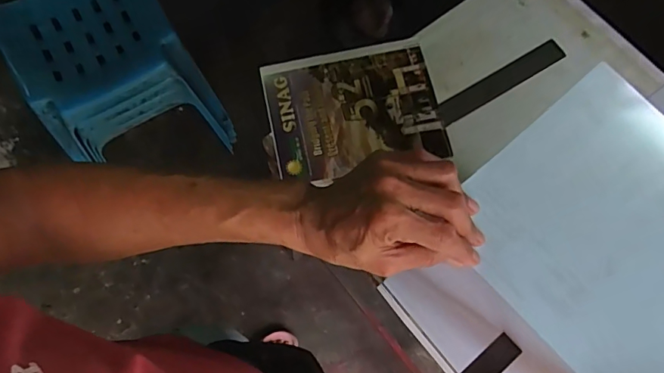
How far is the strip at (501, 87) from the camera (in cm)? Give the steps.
Opposite edges: (439, 117), (560, 47)
Actual span: about 23.8 cm
Span in the image = sqrt((560 - 439)^2 + (117 - 47)^2) = 140 px
Focal length: about 460 px
Depth = focal length * actual span / span in the image = 460 * 23.8 / 140 = 78.2 cm
